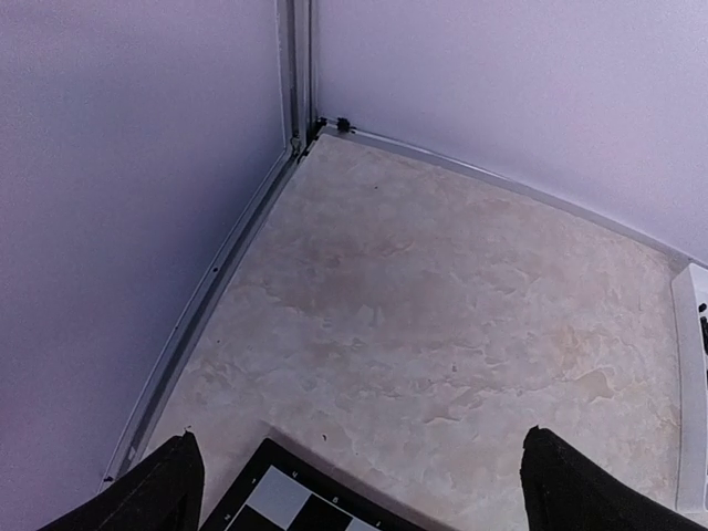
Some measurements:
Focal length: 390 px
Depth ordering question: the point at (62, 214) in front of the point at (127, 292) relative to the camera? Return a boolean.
true
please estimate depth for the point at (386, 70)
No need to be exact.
approx. 0.38 m
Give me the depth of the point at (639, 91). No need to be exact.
approx. 0.28 m
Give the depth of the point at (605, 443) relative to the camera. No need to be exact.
approx. 0.26 m
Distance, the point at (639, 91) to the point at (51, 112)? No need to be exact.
approx. 0.46 m
